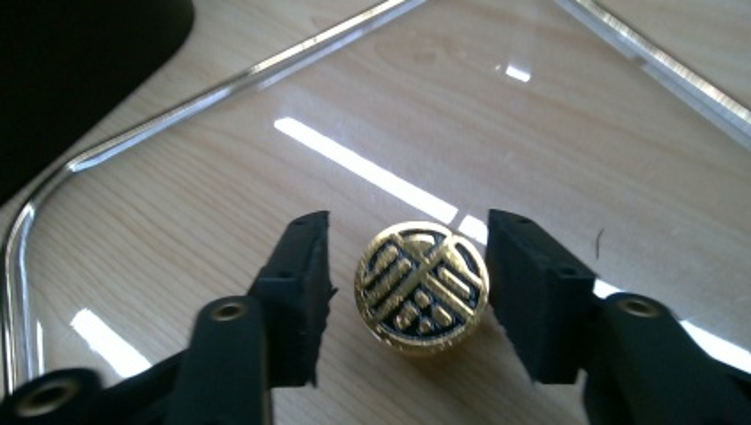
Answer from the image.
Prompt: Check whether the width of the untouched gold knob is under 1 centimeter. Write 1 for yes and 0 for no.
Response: 0

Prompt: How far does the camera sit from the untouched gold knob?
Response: The distance between the lens and the untouched gold knob is 9.7 centimeters.

